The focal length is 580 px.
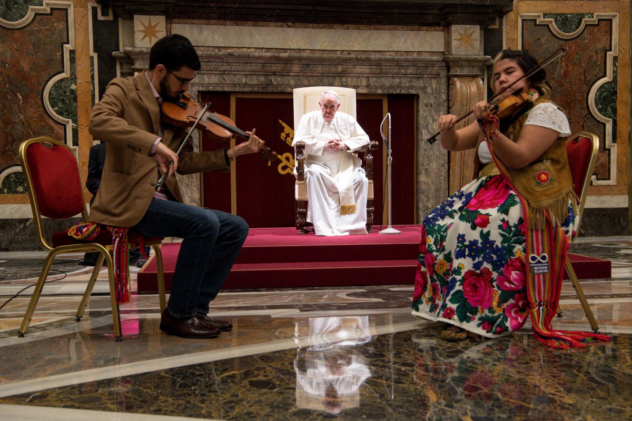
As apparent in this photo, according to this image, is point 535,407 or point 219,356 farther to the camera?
point 219,356

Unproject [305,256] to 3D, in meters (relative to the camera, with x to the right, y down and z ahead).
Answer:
(-0.08, 0.35, 4.50)

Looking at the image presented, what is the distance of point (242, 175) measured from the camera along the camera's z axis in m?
7.38

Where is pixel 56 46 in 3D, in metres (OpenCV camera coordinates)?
(-2.97, -1.88, 6.69)

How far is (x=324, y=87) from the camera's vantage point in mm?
6324

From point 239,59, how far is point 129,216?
4839 mm

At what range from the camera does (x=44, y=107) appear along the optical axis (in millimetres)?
6688

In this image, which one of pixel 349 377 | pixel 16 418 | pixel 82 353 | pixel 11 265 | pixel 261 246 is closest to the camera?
pixel 16 418

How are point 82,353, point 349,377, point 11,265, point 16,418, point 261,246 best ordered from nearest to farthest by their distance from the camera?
point 16,418 < point 349,377 < point 82,353 < point 261,246 < point 11,265

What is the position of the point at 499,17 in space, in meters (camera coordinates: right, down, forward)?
(2.31, -2.44, 7.36)

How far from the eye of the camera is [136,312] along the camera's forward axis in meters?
3.21

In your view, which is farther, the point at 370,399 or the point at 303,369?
the point at 303,369

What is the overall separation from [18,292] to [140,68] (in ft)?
11.9

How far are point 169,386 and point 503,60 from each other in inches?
78.5

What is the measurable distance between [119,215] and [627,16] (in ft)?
23.8

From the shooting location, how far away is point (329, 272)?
4082mm

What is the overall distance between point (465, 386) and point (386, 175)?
225 inches

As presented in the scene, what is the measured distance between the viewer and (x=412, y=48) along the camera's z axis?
7219 millimetres

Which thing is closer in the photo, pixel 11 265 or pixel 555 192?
pixel 555 192

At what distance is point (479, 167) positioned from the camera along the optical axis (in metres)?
2.86

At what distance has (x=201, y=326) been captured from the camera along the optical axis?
256 cm

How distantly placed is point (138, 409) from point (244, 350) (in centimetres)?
68

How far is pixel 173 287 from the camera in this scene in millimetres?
2529
